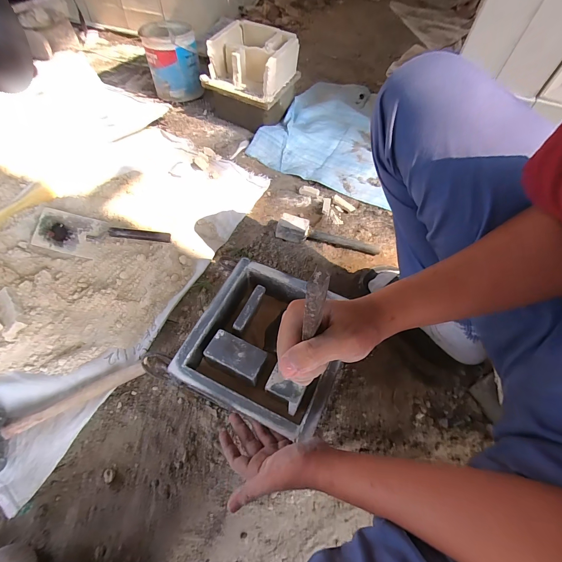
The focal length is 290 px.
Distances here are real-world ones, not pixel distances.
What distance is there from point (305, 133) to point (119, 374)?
85.8cm

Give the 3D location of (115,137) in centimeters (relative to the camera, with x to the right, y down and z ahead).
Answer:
(-52.2, -45.1, 92.4)

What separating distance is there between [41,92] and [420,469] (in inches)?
55.92

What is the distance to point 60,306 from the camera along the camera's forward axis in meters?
0.604

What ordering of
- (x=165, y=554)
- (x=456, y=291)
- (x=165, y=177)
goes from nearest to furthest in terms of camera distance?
(x=456, y=291)
(x=165, y=554)
(x=165, y=177)

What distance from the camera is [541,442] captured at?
1.043 ft

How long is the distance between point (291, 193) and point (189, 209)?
0.952 feet

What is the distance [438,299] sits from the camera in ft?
0.958

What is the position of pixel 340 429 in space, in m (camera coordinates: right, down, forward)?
(0.107, 0.267, 0.527)

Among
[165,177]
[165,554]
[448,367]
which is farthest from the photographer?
[165,177]

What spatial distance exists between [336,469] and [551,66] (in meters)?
0.988

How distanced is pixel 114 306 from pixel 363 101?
1111mm

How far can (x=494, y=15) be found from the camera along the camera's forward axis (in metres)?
0.670

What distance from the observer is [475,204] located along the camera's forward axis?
0.340m

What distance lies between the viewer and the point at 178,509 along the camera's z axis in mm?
469

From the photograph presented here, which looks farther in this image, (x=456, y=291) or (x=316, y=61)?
(x=316, y=61)

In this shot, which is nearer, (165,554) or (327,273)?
(327,273)

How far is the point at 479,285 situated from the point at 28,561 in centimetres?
64.9

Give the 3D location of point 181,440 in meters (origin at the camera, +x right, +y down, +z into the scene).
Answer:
(-0.173, 0.279, 0.513)

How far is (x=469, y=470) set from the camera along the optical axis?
29.1cm

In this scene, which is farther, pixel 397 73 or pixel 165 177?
pixel 165 177

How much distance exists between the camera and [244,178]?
33.66 inches

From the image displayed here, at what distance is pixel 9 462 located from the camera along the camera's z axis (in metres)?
0.462
